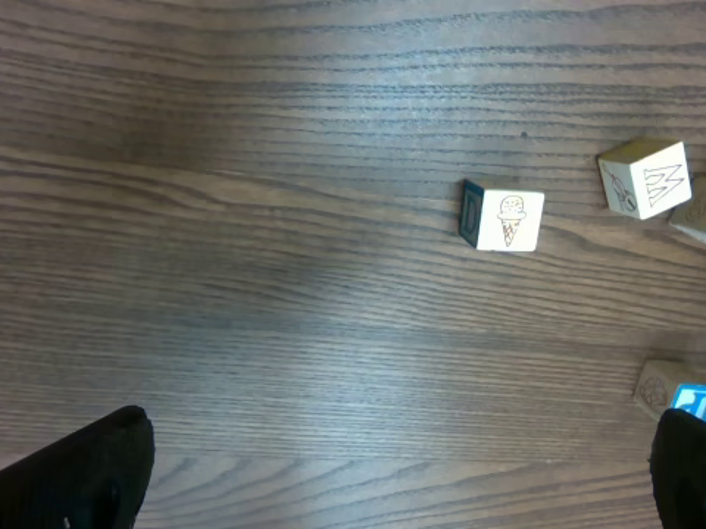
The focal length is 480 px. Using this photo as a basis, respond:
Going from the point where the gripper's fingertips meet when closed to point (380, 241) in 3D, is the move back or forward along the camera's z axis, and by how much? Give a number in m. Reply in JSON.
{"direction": "forward", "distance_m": 0.153}

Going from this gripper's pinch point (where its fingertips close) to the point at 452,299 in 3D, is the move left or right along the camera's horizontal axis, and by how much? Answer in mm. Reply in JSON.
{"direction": "right", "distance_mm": 48}

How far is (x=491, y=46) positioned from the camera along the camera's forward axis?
222 millimetres

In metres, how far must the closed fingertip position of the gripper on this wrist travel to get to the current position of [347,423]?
0.197

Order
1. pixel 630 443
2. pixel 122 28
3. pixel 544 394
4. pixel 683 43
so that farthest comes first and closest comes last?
1. pixel 630 443
2. pixel 544 394
3. pixel 683 43
4. pixel 122 28

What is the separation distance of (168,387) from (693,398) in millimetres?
297

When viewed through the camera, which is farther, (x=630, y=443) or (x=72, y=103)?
(x=630, y=443)

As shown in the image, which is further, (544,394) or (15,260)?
(544,394)

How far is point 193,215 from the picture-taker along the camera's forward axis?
0.772 ft

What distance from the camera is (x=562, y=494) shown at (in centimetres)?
31.9

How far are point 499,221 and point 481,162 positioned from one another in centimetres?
3.8

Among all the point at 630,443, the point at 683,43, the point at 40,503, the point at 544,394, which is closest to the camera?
the point at 40,503

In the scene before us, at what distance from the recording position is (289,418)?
0.277 metres

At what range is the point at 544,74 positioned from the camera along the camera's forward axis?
22.8 centimetres

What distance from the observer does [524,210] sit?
0.218 m

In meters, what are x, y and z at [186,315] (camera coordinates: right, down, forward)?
(-0.084, 0.026, 0.251)

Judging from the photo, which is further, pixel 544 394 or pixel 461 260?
pixel 544 394

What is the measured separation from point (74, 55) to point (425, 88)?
0.499 ft

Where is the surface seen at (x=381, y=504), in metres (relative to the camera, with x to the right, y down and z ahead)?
(0.019, 0.154, 0.305)

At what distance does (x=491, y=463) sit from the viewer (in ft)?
0.995

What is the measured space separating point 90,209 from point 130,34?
79mm

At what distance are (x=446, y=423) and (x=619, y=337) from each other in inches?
4.74

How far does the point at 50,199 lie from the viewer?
22.7 centimetres

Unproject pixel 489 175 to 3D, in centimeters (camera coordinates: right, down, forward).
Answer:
(7.0, -4.6, 24.2)

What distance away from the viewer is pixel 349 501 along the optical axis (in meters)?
0.302

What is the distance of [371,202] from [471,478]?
195 mm

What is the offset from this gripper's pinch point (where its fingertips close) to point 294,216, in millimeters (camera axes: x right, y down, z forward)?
(-36, -57, 145)
